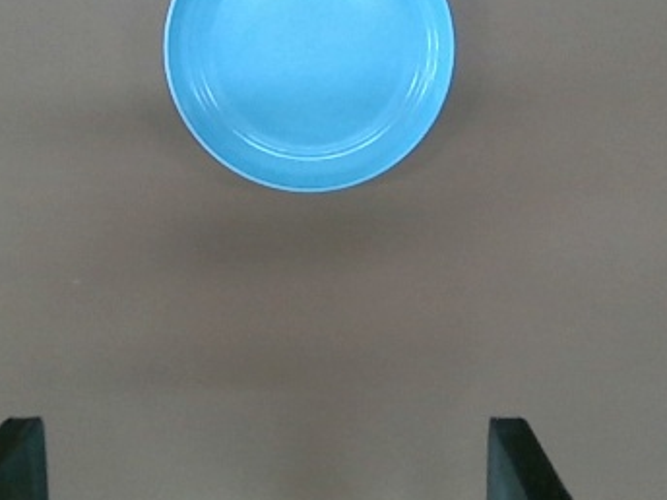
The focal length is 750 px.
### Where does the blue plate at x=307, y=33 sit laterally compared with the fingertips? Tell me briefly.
Close to 3 millimetres to the right.

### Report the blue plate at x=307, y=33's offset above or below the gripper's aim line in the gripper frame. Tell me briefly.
Jog 111 millimetres up.

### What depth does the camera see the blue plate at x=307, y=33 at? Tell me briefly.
I'd estimate 526 millimetres.

